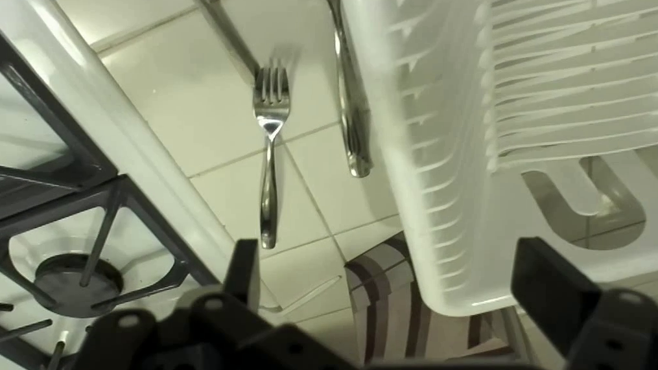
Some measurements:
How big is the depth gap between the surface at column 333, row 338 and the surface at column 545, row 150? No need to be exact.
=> 0.18 metres
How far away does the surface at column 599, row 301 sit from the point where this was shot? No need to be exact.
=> 0.12 metres
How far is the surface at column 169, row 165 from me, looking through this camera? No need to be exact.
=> 0.36 metres
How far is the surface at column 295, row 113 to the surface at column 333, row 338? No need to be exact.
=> 0.30 metres
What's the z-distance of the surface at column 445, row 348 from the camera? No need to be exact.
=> 0.34 metres
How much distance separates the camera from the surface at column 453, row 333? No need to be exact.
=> 0.34 metres
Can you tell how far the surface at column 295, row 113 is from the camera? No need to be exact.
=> 0.34 metres
